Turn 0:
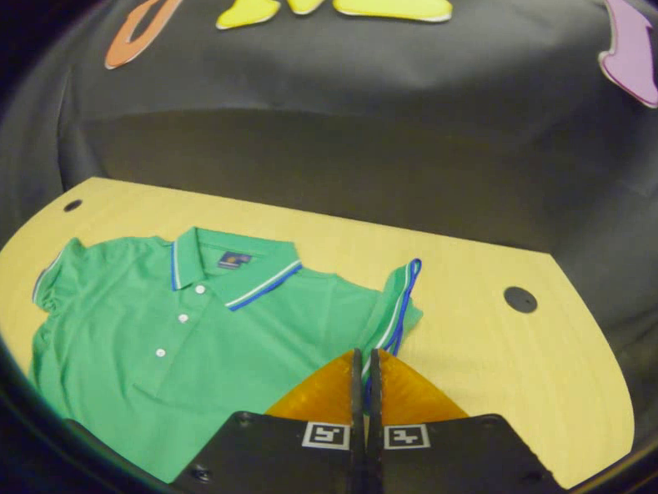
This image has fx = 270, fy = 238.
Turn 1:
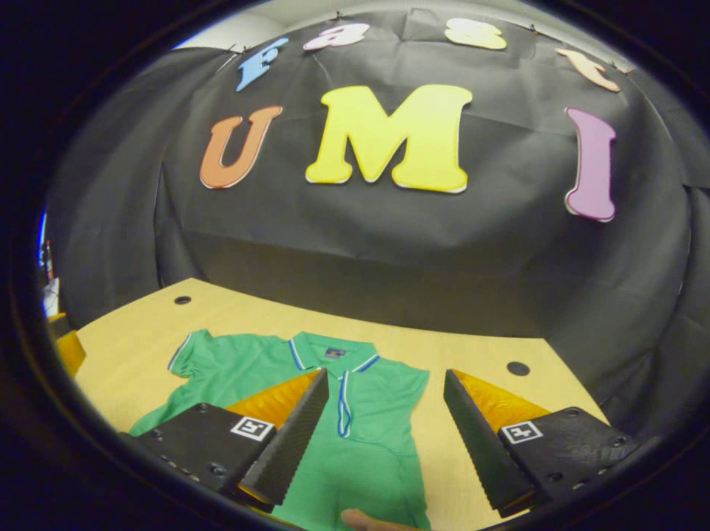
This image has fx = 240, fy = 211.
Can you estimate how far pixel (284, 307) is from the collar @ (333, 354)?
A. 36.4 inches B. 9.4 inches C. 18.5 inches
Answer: B. 9.4 inches
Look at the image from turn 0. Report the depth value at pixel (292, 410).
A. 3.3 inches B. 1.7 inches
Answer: A. 3.3 inches
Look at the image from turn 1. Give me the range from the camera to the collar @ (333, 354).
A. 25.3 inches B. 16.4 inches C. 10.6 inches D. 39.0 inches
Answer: B. 16.4 inches
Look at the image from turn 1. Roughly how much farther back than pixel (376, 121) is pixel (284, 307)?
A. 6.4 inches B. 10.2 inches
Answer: A. 6.4 inches
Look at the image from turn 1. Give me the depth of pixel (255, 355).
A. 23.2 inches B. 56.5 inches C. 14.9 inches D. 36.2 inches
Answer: C. 14.9 inches
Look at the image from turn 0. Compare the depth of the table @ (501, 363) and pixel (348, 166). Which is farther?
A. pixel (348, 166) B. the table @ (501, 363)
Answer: A. pixel (348, 166)
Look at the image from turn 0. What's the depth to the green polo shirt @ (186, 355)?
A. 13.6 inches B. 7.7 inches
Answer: B. 7.7 inches
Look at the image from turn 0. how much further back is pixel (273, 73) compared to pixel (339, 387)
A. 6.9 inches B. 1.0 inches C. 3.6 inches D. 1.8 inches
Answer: A. 6.9 inches
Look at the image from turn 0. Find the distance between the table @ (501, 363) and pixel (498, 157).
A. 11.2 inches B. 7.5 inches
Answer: A. 11.2 inches
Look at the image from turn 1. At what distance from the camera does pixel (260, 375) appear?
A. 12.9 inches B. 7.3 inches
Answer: A. 12.9 inches
